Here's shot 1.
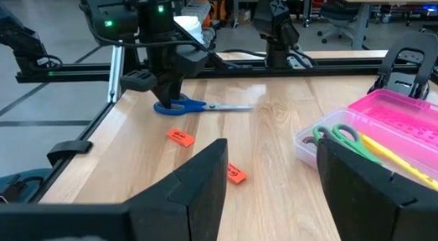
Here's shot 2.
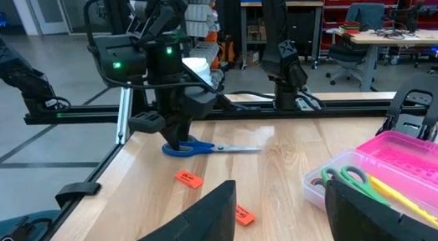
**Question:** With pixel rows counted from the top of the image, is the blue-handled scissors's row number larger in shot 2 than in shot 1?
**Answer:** yes

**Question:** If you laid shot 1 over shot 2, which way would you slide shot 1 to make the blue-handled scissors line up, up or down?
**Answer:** down

